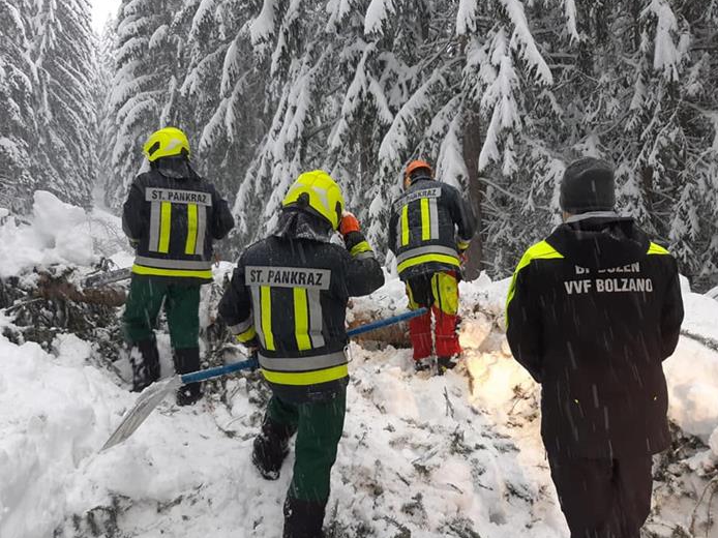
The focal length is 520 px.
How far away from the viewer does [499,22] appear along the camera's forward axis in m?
7.04

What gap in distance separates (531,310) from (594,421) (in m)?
0.57

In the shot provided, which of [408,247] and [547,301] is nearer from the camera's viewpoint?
[547,301]

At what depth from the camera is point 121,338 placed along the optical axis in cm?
468

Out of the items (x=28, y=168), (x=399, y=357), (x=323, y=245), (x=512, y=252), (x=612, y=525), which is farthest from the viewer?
(x=28, y=168)

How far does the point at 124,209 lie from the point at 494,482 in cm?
343

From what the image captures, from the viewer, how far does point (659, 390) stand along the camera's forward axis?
241 centimetres

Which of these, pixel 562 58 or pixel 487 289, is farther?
pixel 562 58

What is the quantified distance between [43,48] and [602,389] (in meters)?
25.2

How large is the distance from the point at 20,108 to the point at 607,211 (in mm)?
20612

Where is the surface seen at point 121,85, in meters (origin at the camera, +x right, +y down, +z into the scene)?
(-7.46, -5.77, 16.32)

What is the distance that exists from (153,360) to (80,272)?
1.33 m

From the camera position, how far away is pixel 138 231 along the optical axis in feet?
13.3

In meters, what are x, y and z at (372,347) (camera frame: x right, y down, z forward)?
(0.15, 0.81, 5.39)

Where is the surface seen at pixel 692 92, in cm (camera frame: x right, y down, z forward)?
(519, -274, 804)

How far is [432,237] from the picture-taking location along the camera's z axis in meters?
4.68

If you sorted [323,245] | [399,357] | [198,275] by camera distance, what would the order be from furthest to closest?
1. [399,357]
2. [198,275]
3. [323,245]

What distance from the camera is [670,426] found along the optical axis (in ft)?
12.1

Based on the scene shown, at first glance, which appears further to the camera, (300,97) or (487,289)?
(300,97)

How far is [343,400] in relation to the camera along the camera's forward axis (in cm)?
310

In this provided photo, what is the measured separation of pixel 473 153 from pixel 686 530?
6.48 m

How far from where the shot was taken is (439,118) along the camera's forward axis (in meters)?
8.20

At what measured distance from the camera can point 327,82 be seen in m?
9.77
